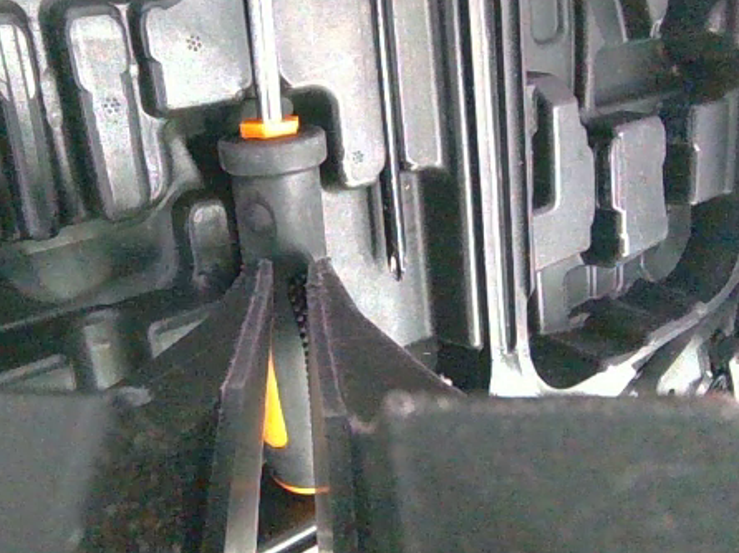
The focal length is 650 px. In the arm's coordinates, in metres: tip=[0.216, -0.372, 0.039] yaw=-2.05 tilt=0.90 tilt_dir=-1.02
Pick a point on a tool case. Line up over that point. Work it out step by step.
Tool case: pixel (30, 55)
Spot straight below the gripper: (264, 264)
Offset right in the picture ≈ -0.052 m
Offset up in the picture ≈ 0.048 m
Picture right, in the arm's axes = (cos(yaw), sin(yaw)) = (cos(-2.05), sin(-2.05)) = (-0.461, -0.887)
Picture up, in the arm's axes = (-sin(yaw), cos(yaw)) = (0.887, -0.461)
Move = offset right × picture right + offset up × picture up = -0.052 × (-0.461, -0.887) + 0.048 × (0.887, -0.461) = (0.067, 0.024) m
New position = tip + move = (0.216, -0.372) + (0.067, 0.024) = (0.283, -0.348) m
Distance to move = √(0.067² + 0.024²) = 0.071 m
Lined up before the move (within 0.02 m)? 0.071 ≥ 0.02, so no
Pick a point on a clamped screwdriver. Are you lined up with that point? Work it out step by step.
Clamped screwdriver: pixel (274, 158)
Spot straight below the gripper: (264, 264)
Offset right in the picture ≈ -0.009 m
Offset up in the picture ≈ 0.028 m
Picture right, in the arm's axes = (cos(yaw), sin(yaw)) = (cos(-2.05), sin(-2.05)) = (-0.461, -0.887)
Picture up, in the arm's axes = (-sin(yaw), cos(yaw)) = (0.887, -0.461)
Move = offset right × picture right + offset up × picture up = -0.009 × (-0.461, -0.887) + 0.028 × (0.887, -0.461) = (0.029, -0.005) m
New position = tip + move = (0.216, -0.372) + (0.029, -0.005) = (0.245, -0.377) m
Distance to move = √(0.029² + (-0.005)²) = 0.029 m
Lined up (within 0.02 m)? 0.029 ≥ 0.02, so no
